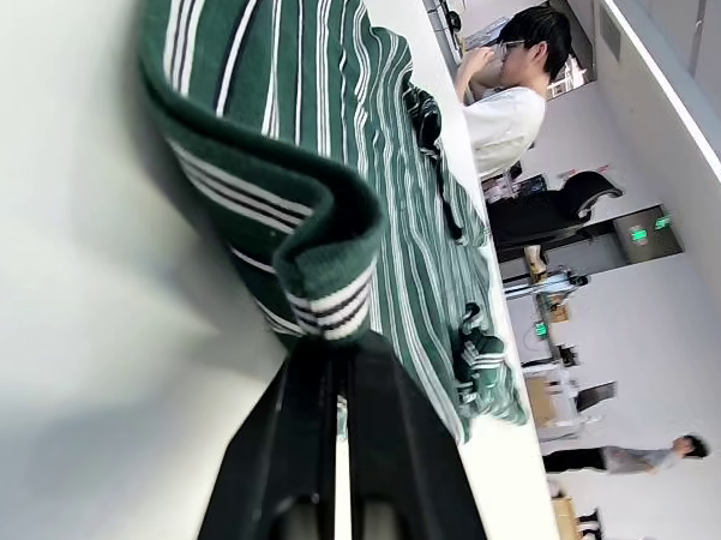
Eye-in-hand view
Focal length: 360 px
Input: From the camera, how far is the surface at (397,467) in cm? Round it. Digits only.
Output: 6
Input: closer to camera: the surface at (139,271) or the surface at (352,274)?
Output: surface at (352,274)
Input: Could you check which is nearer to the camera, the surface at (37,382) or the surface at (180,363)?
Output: surface at (37,382)
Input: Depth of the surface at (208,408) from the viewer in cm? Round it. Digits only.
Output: 10
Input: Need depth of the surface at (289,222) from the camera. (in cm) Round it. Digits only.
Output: 9
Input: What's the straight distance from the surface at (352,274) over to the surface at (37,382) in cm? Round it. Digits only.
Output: 7
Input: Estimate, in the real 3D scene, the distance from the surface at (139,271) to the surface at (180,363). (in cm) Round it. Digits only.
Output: 3
